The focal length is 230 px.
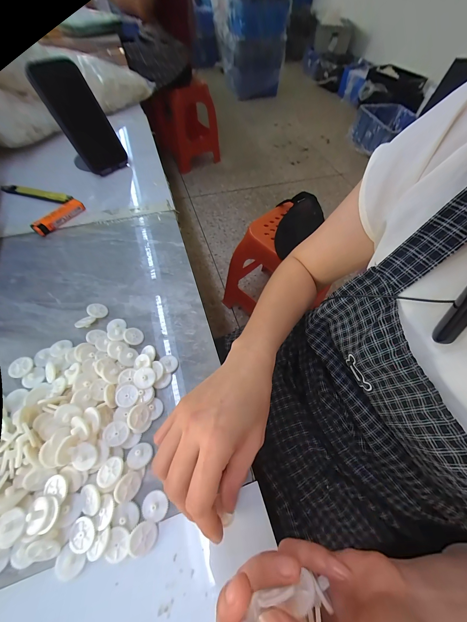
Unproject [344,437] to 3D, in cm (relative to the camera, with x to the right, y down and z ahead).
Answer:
(14.6, 16.7, 29.7)

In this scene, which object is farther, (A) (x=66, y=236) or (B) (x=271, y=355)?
(A) (x=66, y=236)

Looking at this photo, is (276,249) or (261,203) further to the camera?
(261,203)

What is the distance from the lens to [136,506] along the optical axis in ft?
0.63

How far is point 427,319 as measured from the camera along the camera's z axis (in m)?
0.19

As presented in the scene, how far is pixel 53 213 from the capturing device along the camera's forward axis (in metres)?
0.35

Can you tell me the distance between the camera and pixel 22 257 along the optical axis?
0.32 m

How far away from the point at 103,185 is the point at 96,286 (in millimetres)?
234

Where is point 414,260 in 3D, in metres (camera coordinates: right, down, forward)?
(0.154, -0.043, 0.191)

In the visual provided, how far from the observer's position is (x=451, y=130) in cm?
16.8

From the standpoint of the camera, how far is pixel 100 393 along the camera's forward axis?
0.22 metres

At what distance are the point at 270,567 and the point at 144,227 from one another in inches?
16.08

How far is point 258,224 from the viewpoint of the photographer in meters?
0.81

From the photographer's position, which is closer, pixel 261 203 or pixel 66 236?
pixel 66 236

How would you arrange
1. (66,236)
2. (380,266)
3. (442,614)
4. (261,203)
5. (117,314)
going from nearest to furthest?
1. (442,614)
2. (380,266)
3. (117,314)
4. (66,236)
5. (261,203)

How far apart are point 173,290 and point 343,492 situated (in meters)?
0.35

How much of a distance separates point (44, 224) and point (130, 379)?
0.972 ft

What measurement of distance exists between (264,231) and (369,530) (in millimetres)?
757

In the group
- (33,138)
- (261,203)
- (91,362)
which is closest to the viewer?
(91,362)

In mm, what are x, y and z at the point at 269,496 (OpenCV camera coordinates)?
(44, 225, 274)

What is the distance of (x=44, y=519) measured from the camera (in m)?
0.18

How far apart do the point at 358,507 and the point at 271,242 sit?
0.68m

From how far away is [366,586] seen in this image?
14.1cm
